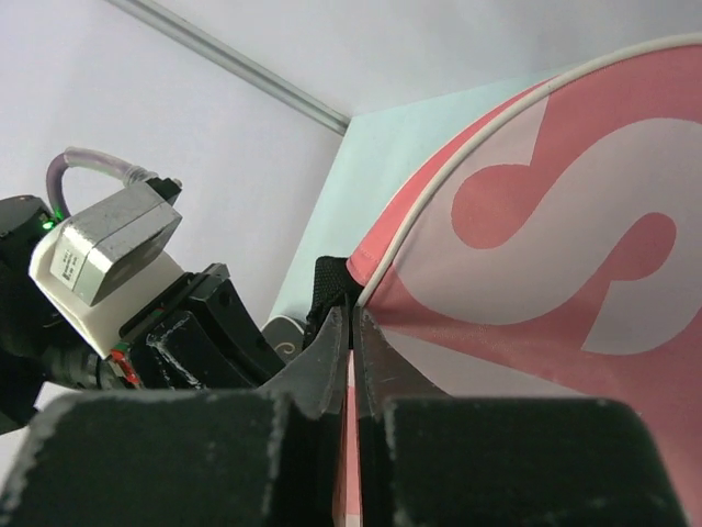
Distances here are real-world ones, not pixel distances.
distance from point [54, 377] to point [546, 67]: 48.4 centimetres
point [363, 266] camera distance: 14.9 centimetres
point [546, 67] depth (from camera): 42.4 centimetres
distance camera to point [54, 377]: 24.5 centimetres
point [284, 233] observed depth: 88.1 centimetres
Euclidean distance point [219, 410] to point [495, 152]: 12.9 centimetres
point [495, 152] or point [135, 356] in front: point [495, 152]
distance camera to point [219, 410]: 3.4 centimetres
